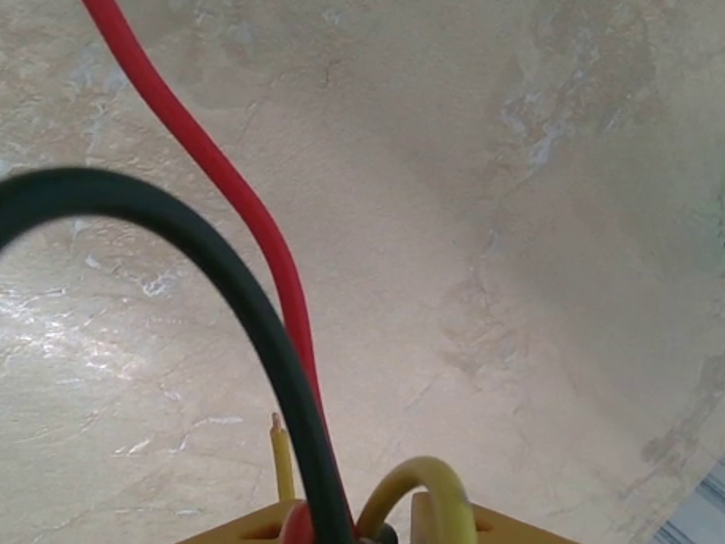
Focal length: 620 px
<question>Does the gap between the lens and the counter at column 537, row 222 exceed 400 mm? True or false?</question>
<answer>false</answer>
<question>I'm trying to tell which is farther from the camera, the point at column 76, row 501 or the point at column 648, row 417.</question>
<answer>It would be the point at column 648, row 417.</answer>
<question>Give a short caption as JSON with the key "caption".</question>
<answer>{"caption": "Red, black and yellow cables above a mottled beige surface"}</answer>
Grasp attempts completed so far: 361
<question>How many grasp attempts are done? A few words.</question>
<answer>361 grasp attempts</answer>
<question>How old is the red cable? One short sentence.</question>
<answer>I can't tell its age from a photo.</answer>
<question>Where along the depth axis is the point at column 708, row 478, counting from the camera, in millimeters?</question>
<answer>720 mm.</answer>
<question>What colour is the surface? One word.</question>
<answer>Beige</answer>
